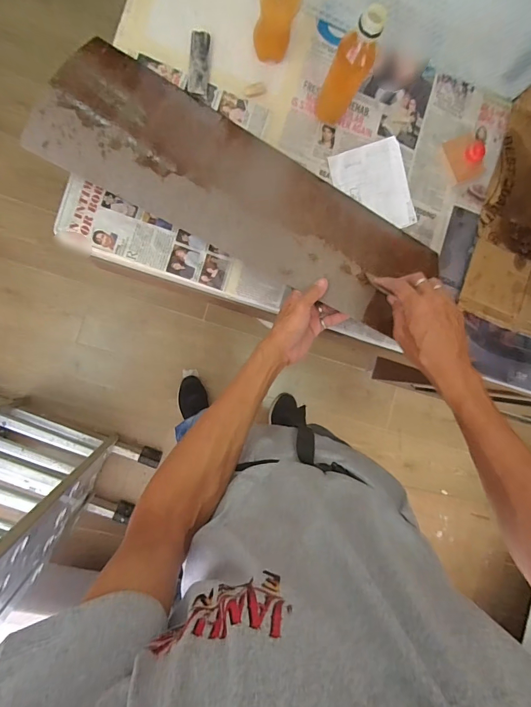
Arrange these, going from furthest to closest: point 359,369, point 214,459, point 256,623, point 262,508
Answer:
point 359,369, point 214,459, point 262,508, point 256,623

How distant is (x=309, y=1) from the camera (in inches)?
23.21

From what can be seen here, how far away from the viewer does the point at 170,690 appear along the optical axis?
0.17 m

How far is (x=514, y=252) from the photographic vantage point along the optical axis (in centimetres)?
65.3

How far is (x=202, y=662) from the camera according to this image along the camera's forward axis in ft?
0.62

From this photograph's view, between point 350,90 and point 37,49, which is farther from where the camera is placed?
point 37,49

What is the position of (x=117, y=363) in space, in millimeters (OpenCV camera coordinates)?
(-526, 34, 1336)

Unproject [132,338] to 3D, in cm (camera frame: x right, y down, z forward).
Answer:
(-47.2, -5.5, 134.0)

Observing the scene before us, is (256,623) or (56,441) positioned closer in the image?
(256,623)

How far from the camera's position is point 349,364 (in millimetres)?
1487

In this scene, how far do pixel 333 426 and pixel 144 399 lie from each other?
722 millimetres

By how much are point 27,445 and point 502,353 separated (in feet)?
4.29

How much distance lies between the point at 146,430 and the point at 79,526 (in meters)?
0.35

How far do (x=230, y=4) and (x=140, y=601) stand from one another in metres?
0.77

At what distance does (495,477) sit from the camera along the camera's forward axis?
0.39m

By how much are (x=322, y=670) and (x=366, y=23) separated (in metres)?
0.60

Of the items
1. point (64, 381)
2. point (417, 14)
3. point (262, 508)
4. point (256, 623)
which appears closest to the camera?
point (256, 623)

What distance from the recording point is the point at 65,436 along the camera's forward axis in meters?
1.17

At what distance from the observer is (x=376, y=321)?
53.6 centimetres

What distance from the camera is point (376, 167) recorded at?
0.61m

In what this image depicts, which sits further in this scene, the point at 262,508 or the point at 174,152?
the point at 174,152

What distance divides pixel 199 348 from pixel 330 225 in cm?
90.6

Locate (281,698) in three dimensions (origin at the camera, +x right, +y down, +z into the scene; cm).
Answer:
(0.7, 15.5, 16.8)
